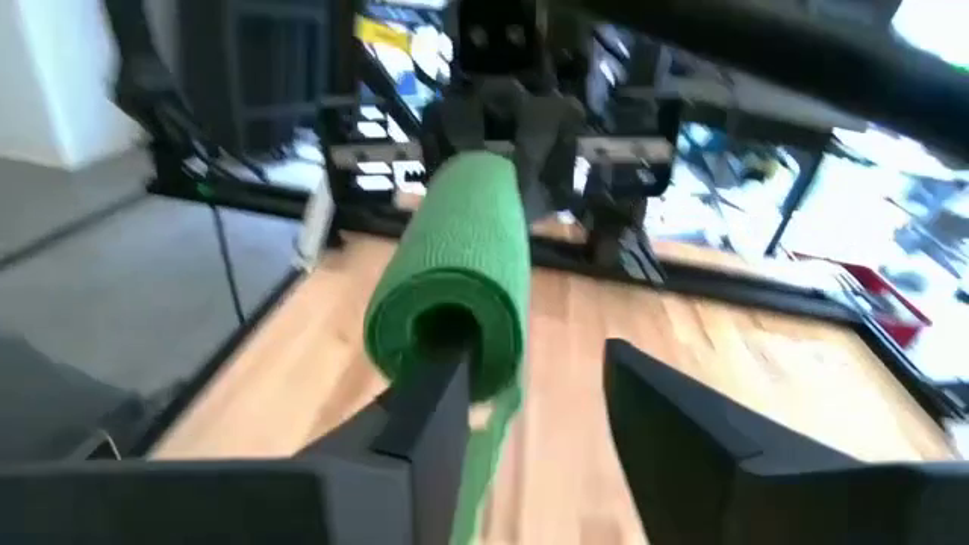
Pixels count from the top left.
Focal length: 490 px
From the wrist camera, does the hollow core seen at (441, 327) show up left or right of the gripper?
left
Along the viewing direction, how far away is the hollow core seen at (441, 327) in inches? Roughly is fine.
about 4 in
